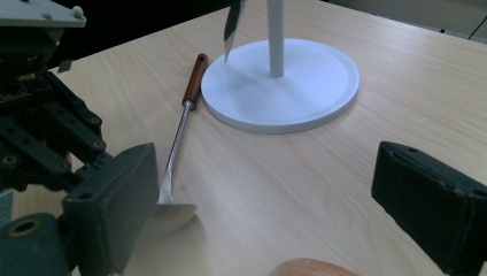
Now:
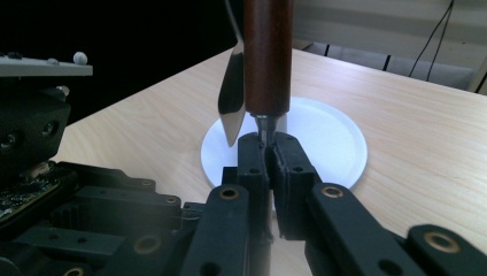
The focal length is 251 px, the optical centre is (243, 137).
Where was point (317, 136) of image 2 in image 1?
[314, 72]
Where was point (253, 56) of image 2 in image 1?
moved
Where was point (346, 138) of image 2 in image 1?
[341, 76]
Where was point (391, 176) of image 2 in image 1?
[375, 112]
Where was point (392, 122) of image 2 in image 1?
[396, 69]
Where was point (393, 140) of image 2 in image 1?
[390, 84]
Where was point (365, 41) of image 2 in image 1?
[415, 12]
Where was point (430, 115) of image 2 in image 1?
[439, 65]
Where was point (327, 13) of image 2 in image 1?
out of view
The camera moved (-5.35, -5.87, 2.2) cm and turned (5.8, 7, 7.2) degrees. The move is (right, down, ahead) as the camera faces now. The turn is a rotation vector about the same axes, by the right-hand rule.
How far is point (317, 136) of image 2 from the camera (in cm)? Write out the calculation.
Match in image 1: (314, 72)
Lens distortion: small
Without the rotation = (314, 72) rotated by (-5.8, -7, -7.2) degrees = (274, 94)
Disparity in x = 274 - 317 = -43 px
Pixels from centre = 274 - 243 = 31 px
Depth = (focal length * move right - pixels from centre * move ahead) / disparity = (251 * (-5.35) - 31 * 2.2) / (-43) = (-1342.85 - 68.2) / (-43) = -1411.05 / (-43) = 32.8 cm
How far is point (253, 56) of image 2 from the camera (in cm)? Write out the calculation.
Match in image 1: it moved, so can't triangulate
Depth by eye: about 9.3 cm
